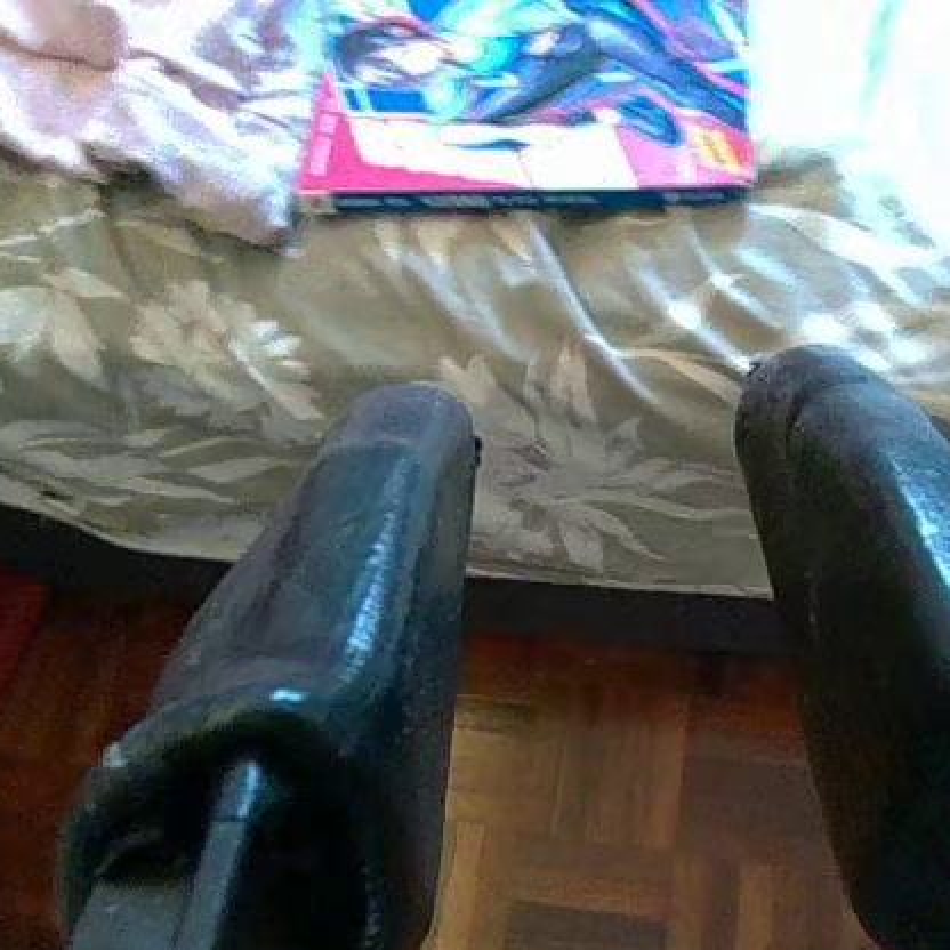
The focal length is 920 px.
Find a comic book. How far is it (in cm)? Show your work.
Pixel: (533, 103)
Endpoints: (314, 106), (747, 106)
Span in the image = 747 - 314 = 433 px
True span ≈ 20.8 cm
Depth = focal length · true span / span in the image = 920 · 20.8 / 433 = 44.2 cm
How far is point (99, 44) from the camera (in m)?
0.432
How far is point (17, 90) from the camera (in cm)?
43.8
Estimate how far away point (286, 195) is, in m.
0.426
